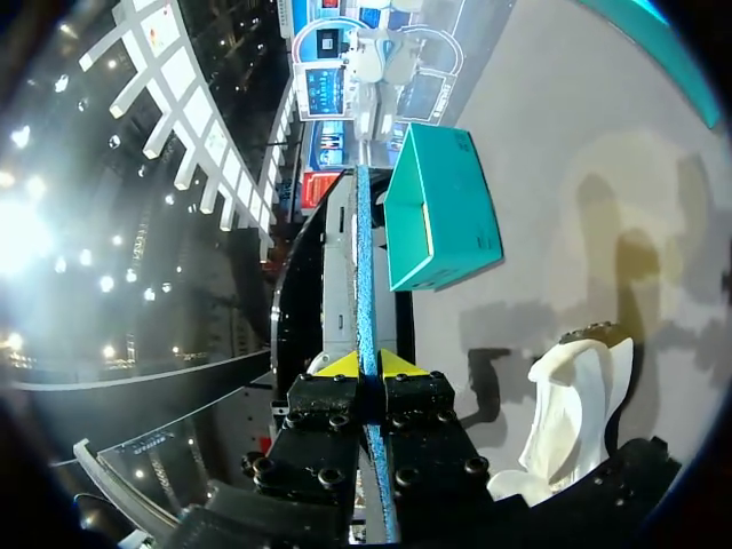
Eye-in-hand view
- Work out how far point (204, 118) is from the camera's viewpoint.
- Depth: 341.1 centimeters.
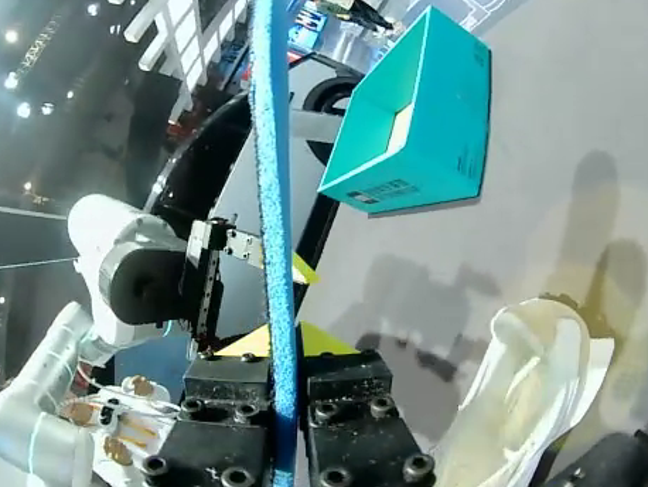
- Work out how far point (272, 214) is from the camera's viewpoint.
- Depth: 7.0 centimeters.
